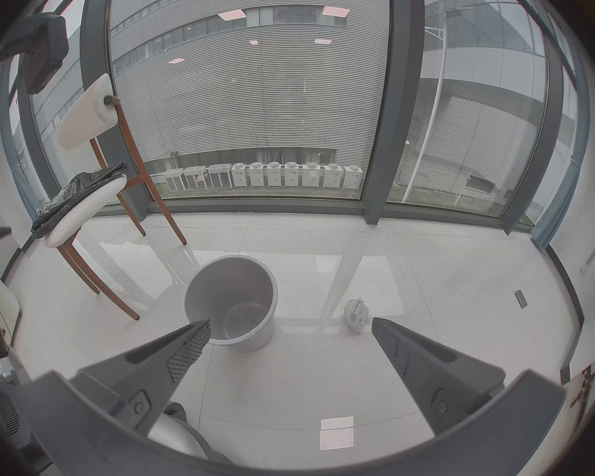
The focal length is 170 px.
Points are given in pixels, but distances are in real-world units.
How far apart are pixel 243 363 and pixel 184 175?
101.3 cm

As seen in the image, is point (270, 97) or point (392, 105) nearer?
point (392, 105)

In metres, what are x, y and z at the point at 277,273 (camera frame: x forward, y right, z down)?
(0.676, -0.078, 0.141)

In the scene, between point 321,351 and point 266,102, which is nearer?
point 321,351

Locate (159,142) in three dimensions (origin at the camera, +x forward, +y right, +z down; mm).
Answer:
(712, -762, -536)

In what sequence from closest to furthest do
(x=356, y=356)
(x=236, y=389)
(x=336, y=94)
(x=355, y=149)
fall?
1. (x=236, y=389)
2. (x=356, y=356)
3. (x=336, y=94)
4. (x=355, y=149)

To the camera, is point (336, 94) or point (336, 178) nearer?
point (336, 94)

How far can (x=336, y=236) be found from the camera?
2.732ft

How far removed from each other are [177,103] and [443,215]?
5.509 feet

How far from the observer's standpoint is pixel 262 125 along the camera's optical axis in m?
0.71

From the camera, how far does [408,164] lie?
824 mm

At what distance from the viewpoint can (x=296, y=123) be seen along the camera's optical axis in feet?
2.34

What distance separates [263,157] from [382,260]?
0.77 m

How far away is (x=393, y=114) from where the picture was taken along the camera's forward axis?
52.8 centimetres

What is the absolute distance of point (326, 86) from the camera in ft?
1.92

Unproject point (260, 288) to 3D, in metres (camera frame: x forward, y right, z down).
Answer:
(0.476, -0.106, 0.145)

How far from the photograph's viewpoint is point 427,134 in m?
0.69

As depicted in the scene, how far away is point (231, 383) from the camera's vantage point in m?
0.38

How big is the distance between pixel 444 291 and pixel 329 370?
0.60 metres

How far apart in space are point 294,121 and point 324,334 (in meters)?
0.88

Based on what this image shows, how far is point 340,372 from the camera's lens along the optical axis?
0.42 meters

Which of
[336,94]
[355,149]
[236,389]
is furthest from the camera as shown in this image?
[355,149]

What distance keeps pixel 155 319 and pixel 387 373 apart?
0.82 metres
